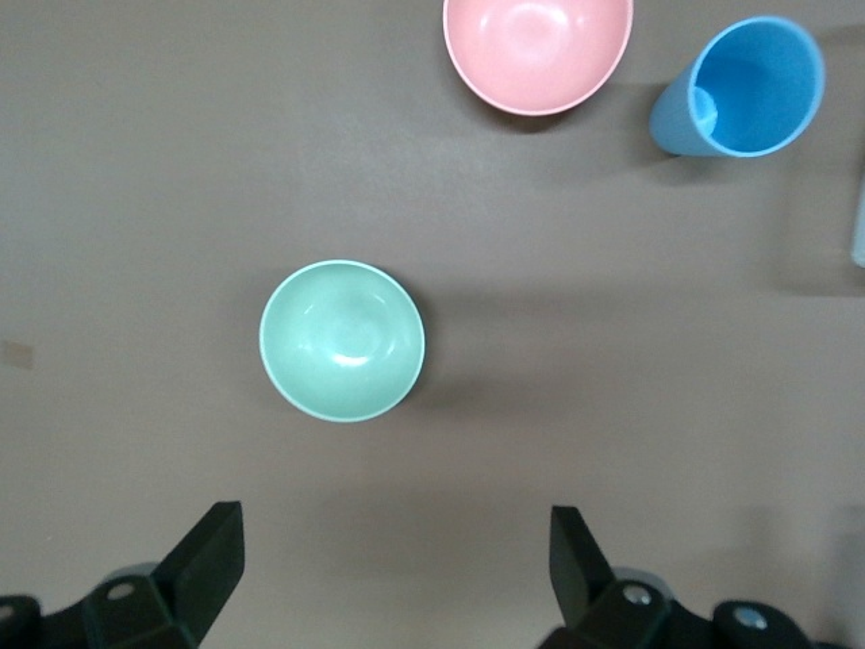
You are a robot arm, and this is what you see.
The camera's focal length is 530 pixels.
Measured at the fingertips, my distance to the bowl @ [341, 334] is 12.4 inches.
